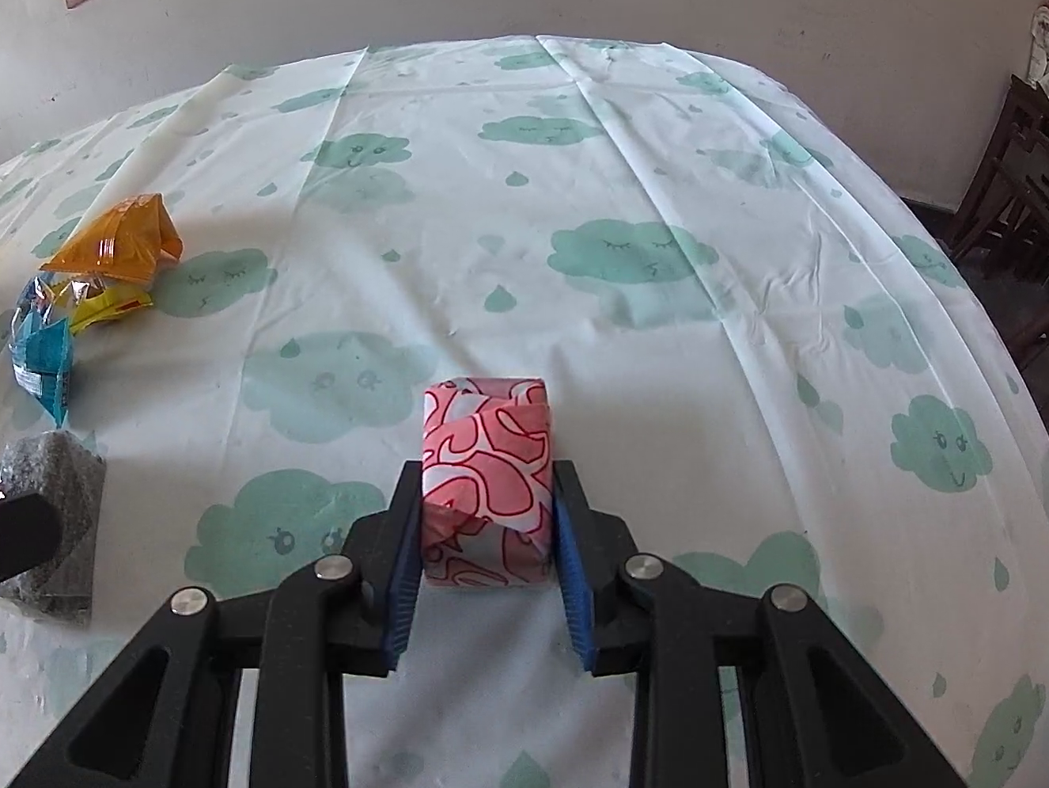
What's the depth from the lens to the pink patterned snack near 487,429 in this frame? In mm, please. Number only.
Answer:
111
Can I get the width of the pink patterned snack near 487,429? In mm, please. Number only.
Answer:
28
